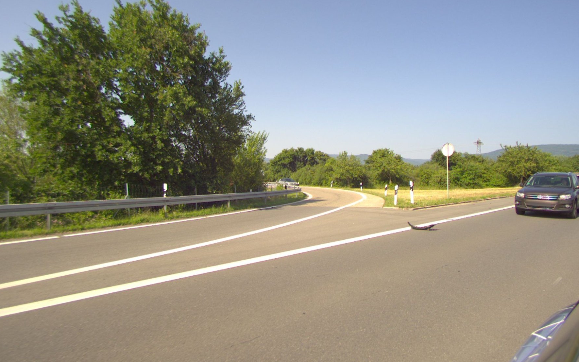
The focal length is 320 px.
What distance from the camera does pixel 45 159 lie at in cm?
1219

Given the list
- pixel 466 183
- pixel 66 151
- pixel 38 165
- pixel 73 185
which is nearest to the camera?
pixel 38 165

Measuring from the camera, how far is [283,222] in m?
10.4

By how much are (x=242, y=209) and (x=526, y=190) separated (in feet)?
39.0

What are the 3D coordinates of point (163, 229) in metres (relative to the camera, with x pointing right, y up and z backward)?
(-3.66, -1.36, -9.37)

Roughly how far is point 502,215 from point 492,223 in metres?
2.63

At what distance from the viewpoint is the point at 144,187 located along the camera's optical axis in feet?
53.5

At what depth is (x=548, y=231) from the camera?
28.8ft

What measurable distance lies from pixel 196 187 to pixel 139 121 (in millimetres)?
4381

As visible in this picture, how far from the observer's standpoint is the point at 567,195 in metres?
12.4

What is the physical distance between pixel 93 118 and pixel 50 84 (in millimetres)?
4437

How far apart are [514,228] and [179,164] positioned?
41.4 feet

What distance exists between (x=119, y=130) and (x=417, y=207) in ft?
45.5

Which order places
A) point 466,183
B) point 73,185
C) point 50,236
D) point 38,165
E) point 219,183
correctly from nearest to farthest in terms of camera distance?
point 50,236 → point 38,165 → point 73,185 → point 219,183 → point 466,183

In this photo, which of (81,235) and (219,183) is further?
(219,183)

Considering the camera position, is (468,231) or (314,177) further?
(314,177)

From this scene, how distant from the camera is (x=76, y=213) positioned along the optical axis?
1150 centimetres

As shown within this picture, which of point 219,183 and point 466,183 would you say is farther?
point 466,183

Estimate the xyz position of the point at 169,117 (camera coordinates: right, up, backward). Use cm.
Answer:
(-582, 294, -1554)

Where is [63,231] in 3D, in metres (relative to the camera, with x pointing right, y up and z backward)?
(-6.53, -1.39, -9.27)

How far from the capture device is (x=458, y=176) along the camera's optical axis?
62862 mm

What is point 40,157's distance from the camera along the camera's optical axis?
12.1 metres

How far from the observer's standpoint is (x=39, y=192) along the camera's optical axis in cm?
1315
